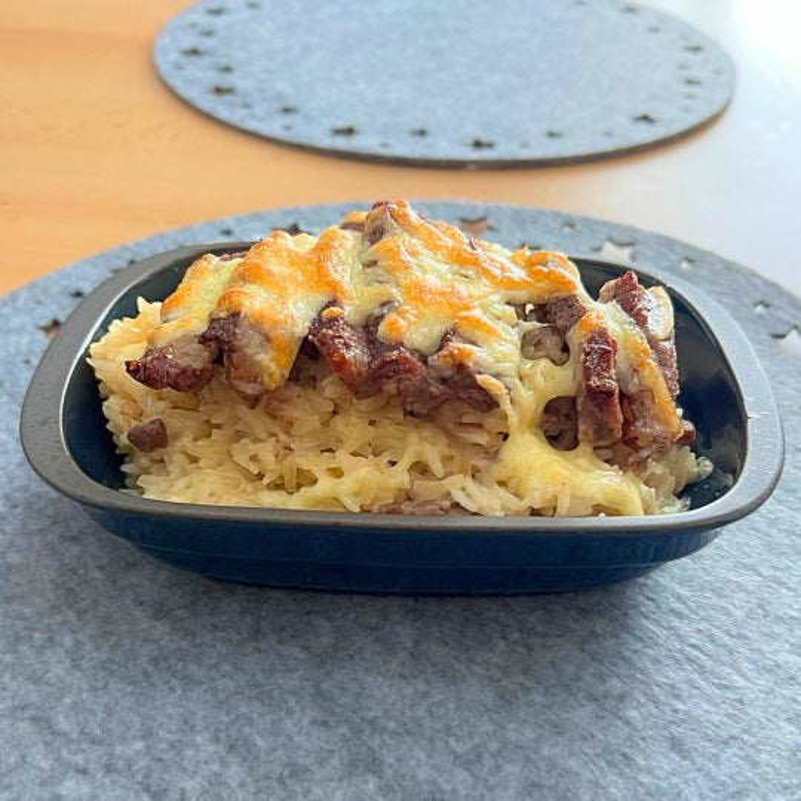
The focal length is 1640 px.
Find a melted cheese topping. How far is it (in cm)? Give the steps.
Location: (422, 318)
Edge pixels: (208, 255), (680, 420)
Span in pixels = sqrt((680 - 208)^2 + (420 - 255)^2) = 500 px
Real span: about 13.4 cm
Distance = focal length * real span / span in pixels = 1640 * 13.4 / 500 = 44.0 cm
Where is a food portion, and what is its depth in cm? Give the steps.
Location: (402, 380)
Edge pixels: (95, 367), (678, 389)
Span in pixels = sqrt((678 - 95)^2 + (389 - 367)^2) = 583 px
Real span: about 15.6 cm
Distance = focal length * real span / span in pixels = 1640 * 15.6 / 583 = 43.9 cm
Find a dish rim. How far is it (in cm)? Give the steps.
Location: (120, 503)
Edge pixels: (25, 414), (779, 444)
Span in pixels = sqrt((779 - 25)^2 + (444 - 414)^2) = 755 px
Real span: about 19.7 cm
Distance = focal length * real span / span in pixels = 1640 * 19.7 / 755 = 42.8 cm
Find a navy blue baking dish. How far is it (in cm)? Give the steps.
Location: (407, 540)
Edge pixels: (33, 463), (775, 481)
Span in pixels = sqrt((775 - 33)^2 + (481 - 463)^2) = 742 px
Real span: about 19.0 cm
Distance = focal length * real span / span in pixels = 1640 * 19.0 / 742 = 42.0 cm
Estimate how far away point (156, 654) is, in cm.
42.9
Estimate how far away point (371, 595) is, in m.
0.448
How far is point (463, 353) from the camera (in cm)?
42.4
